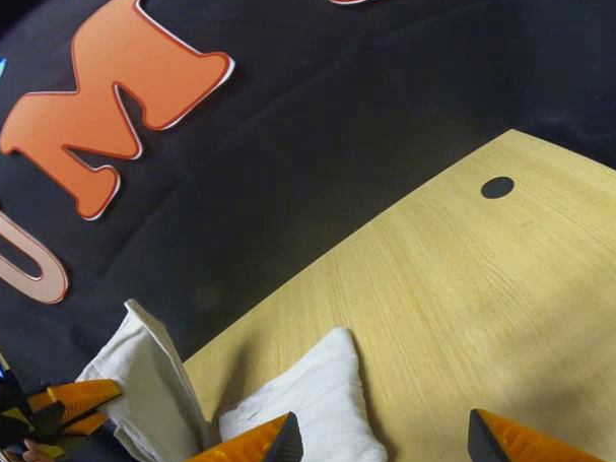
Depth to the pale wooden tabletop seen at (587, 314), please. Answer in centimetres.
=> Its depth is about 20.7 centimetres.
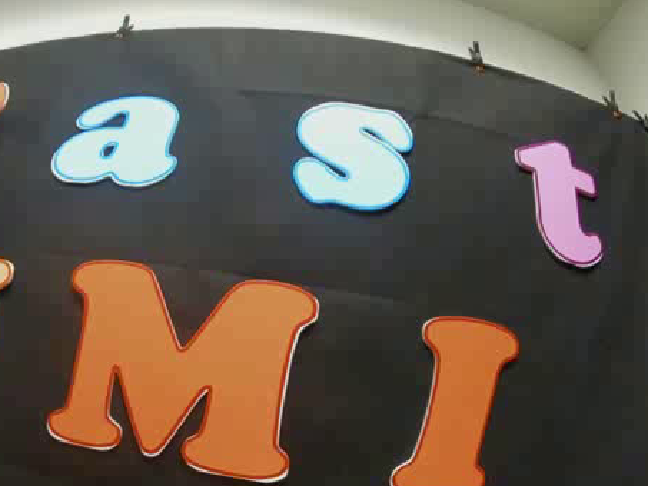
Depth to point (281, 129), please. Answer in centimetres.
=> Its depth is about 65.0 centimetres.
